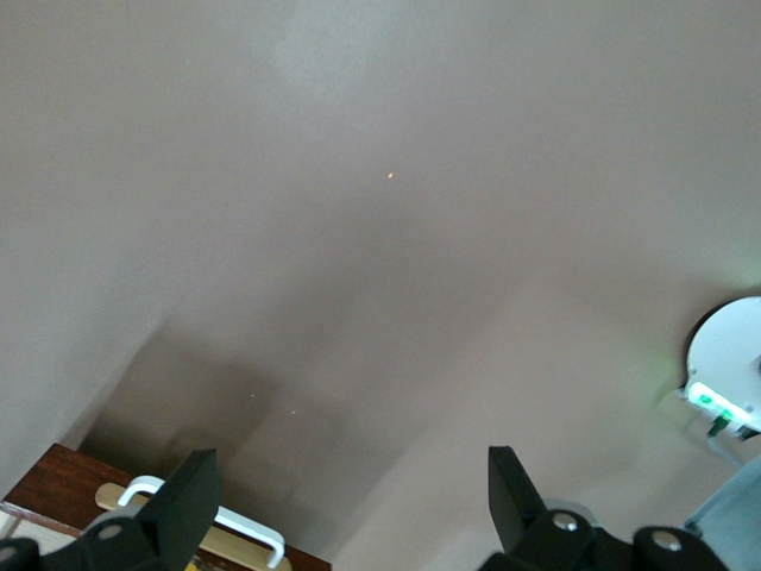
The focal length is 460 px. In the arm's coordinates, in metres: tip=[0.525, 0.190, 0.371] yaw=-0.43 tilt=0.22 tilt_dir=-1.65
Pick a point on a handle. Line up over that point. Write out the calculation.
Handle: pixel (251, 528)
Spot straight below the gripper: (343, 235)
Gap right in the image ≈ -0.102 m
Gap up in the image ≈ -0.255 m
Image right, in the arm's axes = (cos(yaw), sin(yaw)) = (cos(-0.43), sin(-0.43)) = (0.909, -0.417)
Image up, in the arm's axes = (-sin(yaw), cos(yaw)) = (0.417, 0.909)
Move = gap right * image right + gap up * image up = -0.102 * (0.909, -0.417) + (-0.255) * (0.417, 0.909) = (-0.199, -0.189) m
Target = tip + move = (0.525, 0.190) + (-0.199, -0.189) = (0.326, 0.001) m
Distance to move = sqrt((-0.199)^2 + (-0.189)^2) = 0.274 m
Lined up to begin with (within 0.02 m)? 0.274 >= 0.02, so no
